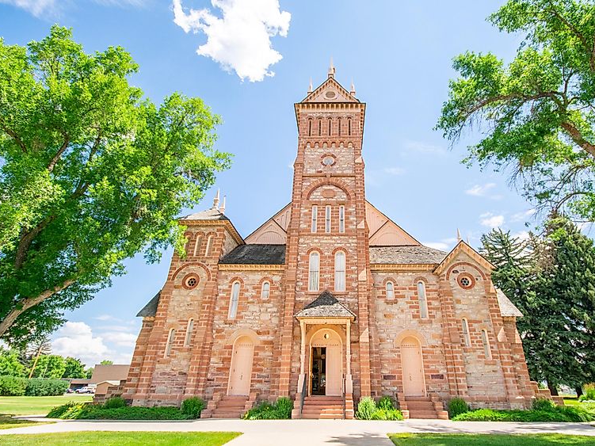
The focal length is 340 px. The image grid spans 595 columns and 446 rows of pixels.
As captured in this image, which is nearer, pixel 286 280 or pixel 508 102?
pixel 508 102

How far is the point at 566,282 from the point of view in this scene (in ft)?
94.0

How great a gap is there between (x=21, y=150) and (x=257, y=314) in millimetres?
13285

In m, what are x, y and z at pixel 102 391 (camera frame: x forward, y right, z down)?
(25.33, -14.22, 12.37)

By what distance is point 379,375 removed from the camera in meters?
17.6

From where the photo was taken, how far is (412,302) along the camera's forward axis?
19.3m

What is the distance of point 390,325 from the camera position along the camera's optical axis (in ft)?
62.1

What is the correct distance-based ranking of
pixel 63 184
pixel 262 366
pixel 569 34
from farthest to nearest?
pixel 262 366, pixel 63 184, pixel 569 34

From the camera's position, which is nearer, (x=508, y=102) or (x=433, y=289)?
(x=508, y=102)

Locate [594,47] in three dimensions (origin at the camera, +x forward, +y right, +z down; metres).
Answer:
(11.60, 10.69, -6.32)

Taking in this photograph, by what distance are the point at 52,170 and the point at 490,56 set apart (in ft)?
63.6

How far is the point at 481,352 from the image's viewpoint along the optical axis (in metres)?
17.7

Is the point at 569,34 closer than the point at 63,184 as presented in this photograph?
Yes

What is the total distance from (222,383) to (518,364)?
1598cm

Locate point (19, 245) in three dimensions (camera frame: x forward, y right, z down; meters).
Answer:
(15.26, -12.10, 1.00)

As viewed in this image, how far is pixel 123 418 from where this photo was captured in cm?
1599

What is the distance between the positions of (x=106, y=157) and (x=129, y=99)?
150 inches

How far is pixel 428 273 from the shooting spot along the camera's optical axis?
1992 centimetres

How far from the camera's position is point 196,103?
17.8 meters

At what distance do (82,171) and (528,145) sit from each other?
60.8ft

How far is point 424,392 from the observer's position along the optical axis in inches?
692

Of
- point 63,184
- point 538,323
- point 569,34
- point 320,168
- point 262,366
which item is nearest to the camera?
point 569,34

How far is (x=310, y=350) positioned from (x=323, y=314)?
2980 millimetres
